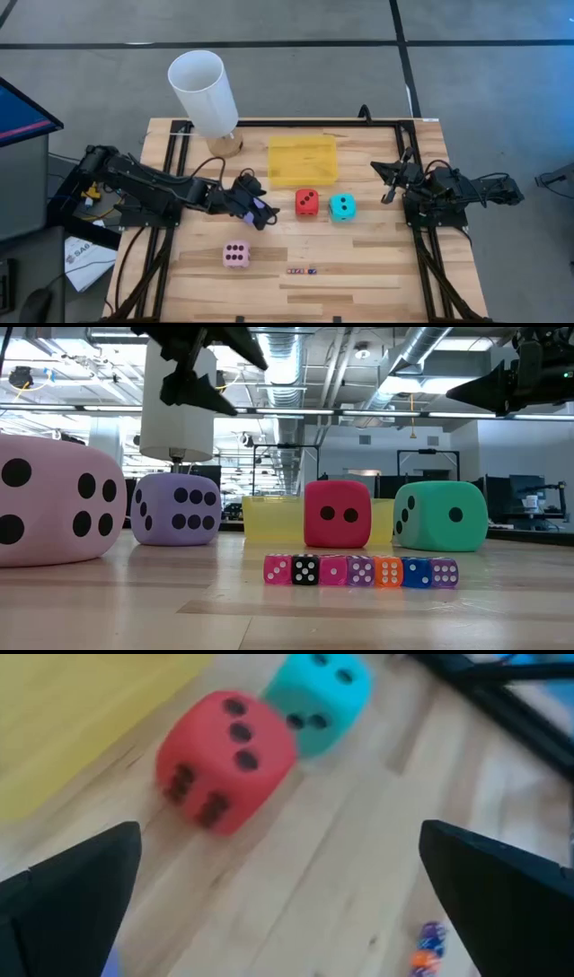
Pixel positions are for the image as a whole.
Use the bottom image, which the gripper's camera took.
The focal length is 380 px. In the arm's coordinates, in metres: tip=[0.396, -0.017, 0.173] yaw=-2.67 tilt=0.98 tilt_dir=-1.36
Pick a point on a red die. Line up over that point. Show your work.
Red die: pixel (224, 760)
Going straight down, the gripper lands at: (170, 940)
Offset right in the picture ≈ 0.008 m
Offset up in the picture ≈ 0.095 m
Picture right, in the arm's axes = (cos(yaw), sin(yaw)) = (cos(-2.67), sin(-2.67)) = (-0.891, -0.454)
Picture up, in the arm's axes = (-sin(yaw), cos(yaw)) = (0.454, -0.891)
Move = offset right × picture right + offset up × picture up = 0.008 × (-0.891, -0.454) + 0.095 × (0.454, -0.891) = (0.036, -0.088) m
New position = tip + move = (0.396, -0.017) + (0.036, -0.088) = (0.432, -0.105) m
Length of the move = √(0.036² + (-0.088)²) = 0.095 m
Lined up before moving (within 0.02 m)? 0.095 ≥ 0.02, so no
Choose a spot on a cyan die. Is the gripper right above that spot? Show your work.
Cyan die: pixel (317, 694)
Going straight down, the gripper lands at: (170, 940)
Offset right in the picture ≈ 0.085 m
Offset up in the picture ≈ 0.180 m
Picture right, in the arm's axes = (cos(yaw), sin(yaw)) = (cos(-2.67), sin(-2.67)) = (-0.891, -0.454)
Picture up, in the arm's axes = (-sin(yaw), cos(yaw)) = (0.454, -0.891)
Move = offset right × picture right + offset up × picture up = 0.085 × (-0.891, -0.454) + 0.180 × (0.454, -0.891) = (0.006, -0.199) m
New position = tip + move = (0.396, -0.017) + (0.006, -0.199) = (0.402, -0.216) m
Length of the move = √(0.006² + (-0.199)²) = 0.199 m
Lined up (within 0.02 m)? 0.199 ≥ 0.02, so no
